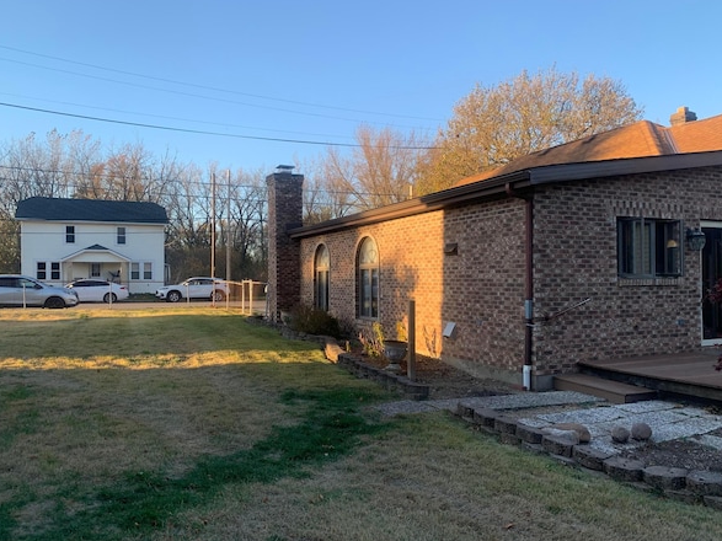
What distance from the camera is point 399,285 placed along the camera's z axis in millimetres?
11873

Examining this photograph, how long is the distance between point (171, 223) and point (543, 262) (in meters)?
45.0

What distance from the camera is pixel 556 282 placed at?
8.17 meters

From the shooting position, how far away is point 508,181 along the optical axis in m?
8.03

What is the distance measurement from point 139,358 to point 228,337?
340 cm

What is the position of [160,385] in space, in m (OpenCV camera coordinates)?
(-2.84, 1.63, 8.33)

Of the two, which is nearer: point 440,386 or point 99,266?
point 440,386

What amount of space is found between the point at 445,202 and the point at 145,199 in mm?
43180

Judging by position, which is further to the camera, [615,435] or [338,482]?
[615,435]

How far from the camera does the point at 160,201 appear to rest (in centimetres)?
4872

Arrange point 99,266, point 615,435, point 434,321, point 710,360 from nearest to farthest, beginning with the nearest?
1. point 615,435
2. point 710,360
3. point 434,321
4. point 99,266

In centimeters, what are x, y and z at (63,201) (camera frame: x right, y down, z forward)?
(-2014, -470, 3998)

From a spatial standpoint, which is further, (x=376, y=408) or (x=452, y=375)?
(x=452, y=375)

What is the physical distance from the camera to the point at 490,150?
28.9 metres

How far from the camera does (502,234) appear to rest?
8705 millimetres

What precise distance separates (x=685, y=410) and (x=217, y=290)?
3056cm

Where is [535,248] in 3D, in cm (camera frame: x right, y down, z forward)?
(238, -29, 805)

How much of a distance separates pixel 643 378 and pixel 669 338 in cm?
189

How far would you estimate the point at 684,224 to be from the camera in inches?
355

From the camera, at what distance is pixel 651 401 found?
23.5 ft

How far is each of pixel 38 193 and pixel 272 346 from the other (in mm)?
40240

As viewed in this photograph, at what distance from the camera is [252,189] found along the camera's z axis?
162 feet

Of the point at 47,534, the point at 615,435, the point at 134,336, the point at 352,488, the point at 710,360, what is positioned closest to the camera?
the point at 47,534
